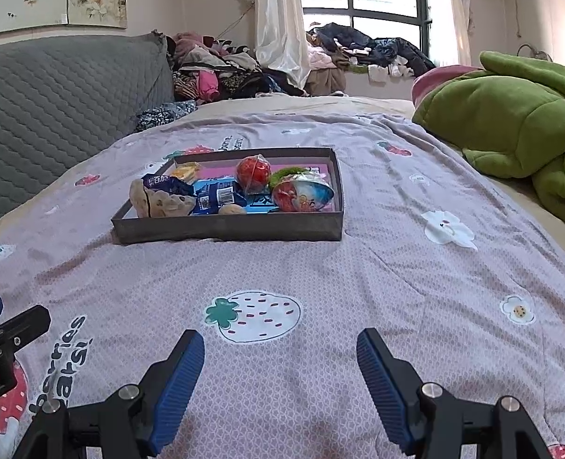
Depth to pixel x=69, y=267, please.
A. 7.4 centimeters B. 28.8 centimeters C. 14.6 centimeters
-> B
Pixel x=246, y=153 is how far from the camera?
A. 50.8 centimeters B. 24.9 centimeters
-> A
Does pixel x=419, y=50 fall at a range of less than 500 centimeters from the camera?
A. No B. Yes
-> B
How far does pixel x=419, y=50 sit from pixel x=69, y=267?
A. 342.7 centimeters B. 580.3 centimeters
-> A
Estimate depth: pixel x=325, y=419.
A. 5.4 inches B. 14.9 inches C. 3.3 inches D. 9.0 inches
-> A
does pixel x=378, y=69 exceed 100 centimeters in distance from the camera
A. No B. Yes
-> B
